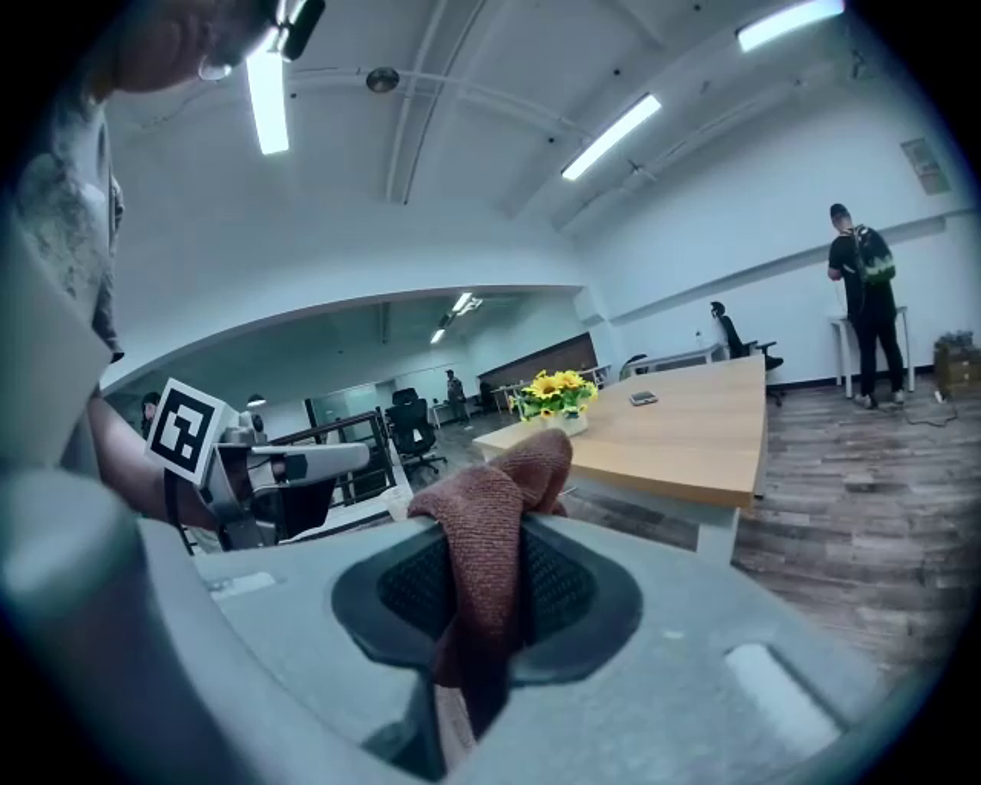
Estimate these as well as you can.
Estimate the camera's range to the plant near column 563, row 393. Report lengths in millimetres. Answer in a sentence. From the lens, the plant near column 563, row 393 is about 552 mm away.
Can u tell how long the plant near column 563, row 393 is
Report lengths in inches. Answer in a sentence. End to end, the plant near column 563, row 393 spans about 8.1 in.
